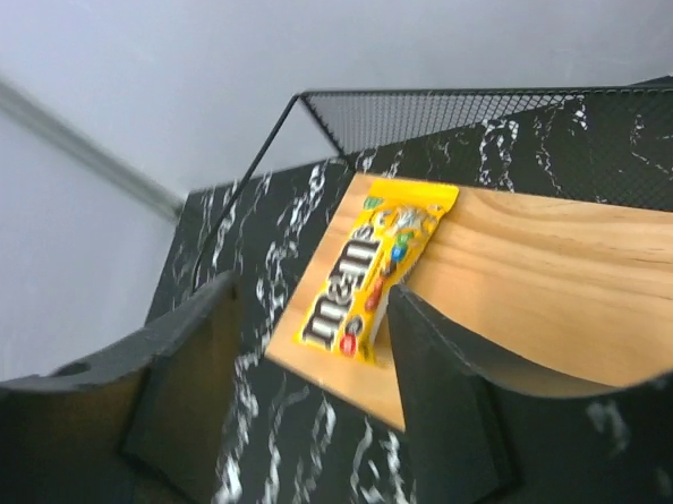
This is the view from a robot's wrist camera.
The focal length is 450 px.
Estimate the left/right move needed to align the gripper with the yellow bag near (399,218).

That's 0.055 m to the right.

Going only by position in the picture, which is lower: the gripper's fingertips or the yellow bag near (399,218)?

In the picture, the gripper's fingertips appear lower than the yellow bag near (399,218).

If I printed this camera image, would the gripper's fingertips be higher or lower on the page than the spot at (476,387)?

In the camera image, the gripper's fingertips appear higher than the spot at (476,387).

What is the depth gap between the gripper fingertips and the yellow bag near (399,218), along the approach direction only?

About 0.106 m.

